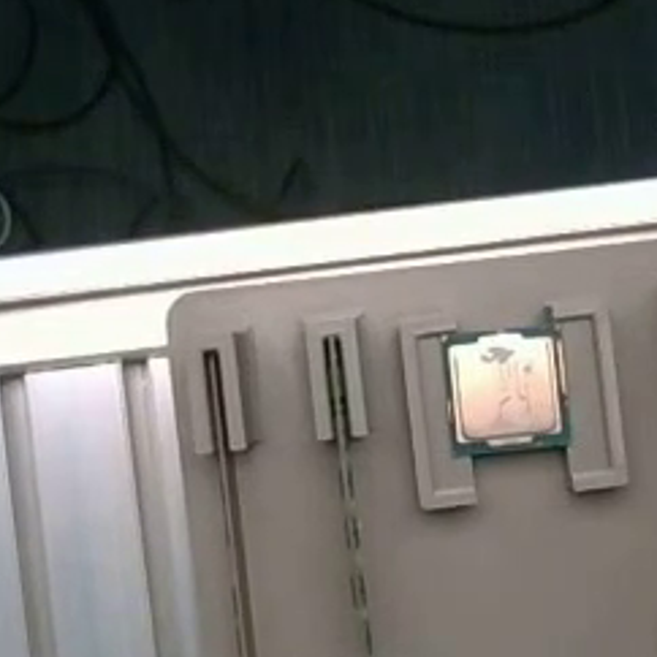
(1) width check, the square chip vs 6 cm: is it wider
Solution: No
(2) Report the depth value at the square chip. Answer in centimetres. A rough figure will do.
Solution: 33
